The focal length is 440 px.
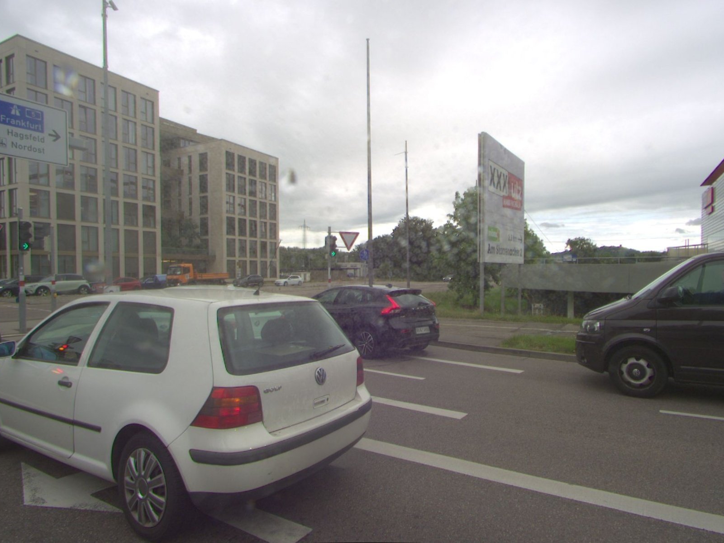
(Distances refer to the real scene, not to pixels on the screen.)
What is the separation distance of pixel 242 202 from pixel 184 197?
10.2 m

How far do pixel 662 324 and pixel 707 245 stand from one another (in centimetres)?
6260

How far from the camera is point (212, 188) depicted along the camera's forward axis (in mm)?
75394

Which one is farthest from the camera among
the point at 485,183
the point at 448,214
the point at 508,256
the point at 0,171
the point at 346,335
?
the point at 0,171

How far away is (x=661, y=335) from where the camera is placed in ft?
18.9

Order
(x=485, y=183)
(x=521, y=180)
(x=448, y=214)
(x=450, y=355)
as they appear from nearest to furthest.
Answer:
(x=450, y=355) → (x=485, y=183) → (x=521, y=180) → (x=448, y=214)

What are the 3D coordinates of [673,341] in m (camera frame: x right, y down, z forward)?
(4.02, 0.86, 5.67)

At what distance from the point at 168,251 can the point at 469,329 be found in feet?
211

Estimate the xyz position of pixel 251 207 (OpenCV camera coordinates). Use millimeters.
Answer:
(-19848, -11079, 80143)

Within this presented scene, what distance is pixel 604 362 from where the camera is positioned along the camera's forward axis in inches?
242

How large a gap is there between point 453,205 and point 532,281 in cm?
1073

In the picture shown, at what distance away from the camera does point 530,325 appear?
41.9 feet

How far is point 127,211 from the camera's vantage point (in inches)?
2341

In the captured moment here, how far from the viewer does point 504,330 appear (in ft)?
39.3

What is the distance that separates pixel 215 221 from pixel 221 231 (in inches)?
81.7

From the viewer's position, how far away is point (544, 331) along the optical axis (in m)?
11.5

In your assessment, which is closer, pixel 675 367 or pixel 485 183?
pixel 675 367

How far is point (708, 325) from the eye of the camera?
5.48 m

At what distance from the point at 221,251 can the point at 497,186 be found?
6507 centimetres

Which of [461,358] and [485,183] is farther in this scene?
[485,183]

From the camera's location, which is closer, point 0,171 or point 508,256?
point 508,256

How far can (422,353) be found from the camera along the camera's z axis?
31.0 ft

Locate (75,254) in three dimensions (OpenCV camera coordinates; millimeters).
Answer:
(-34463, -1984, 53884)
